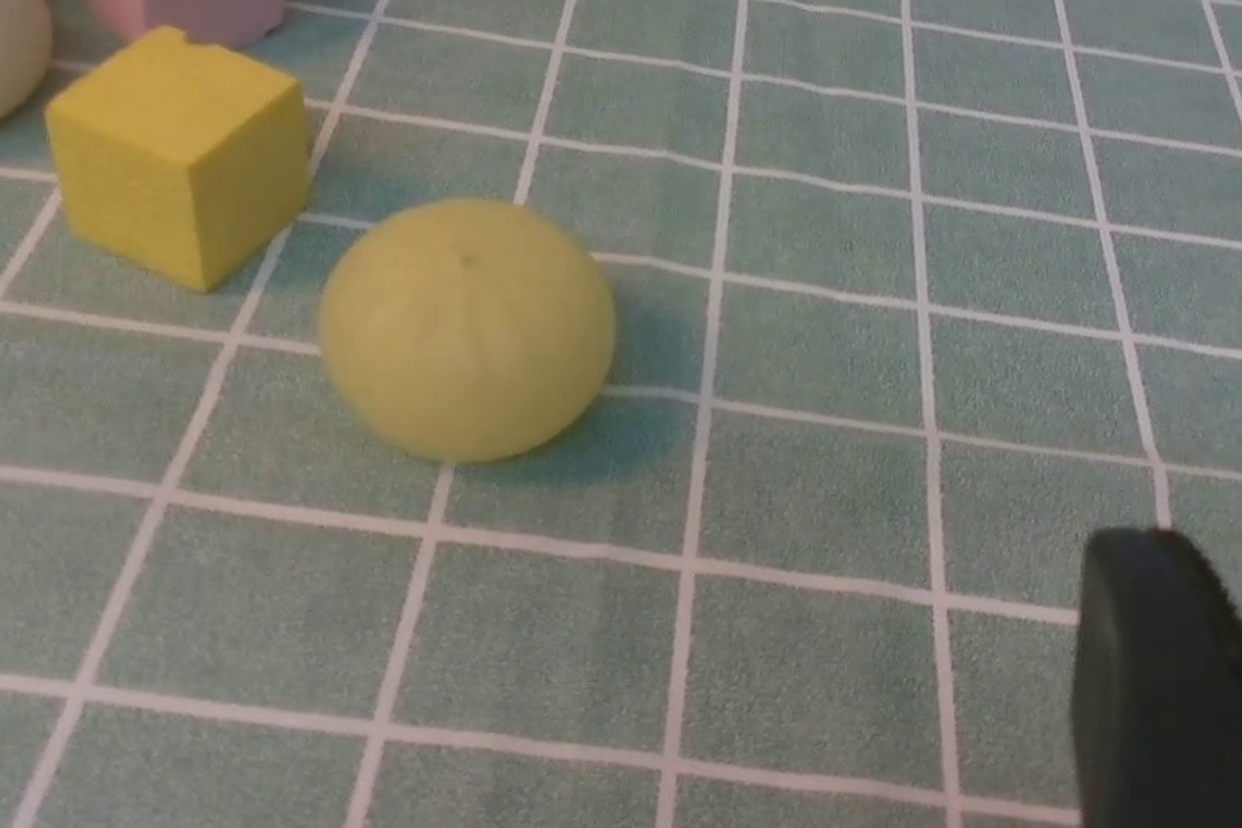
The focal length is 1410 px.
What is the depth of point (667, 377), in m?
0.298
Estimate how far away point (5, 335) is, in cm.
28.2
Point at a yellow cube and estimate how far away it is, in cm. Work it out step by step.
Pixel: (177, 127)
Opposite edges: (55, 99), (301, 209)
Size in pixels = sqrt((301 - 55)^2 + (209 - 99)^2) = 269 px
True size ≈ 5.4 cm
Distance from the camera = focal length * true size / size in pixels = 1410 * 5.4 / 269 = 28.3 cm
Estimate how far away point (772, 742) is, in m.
0.241
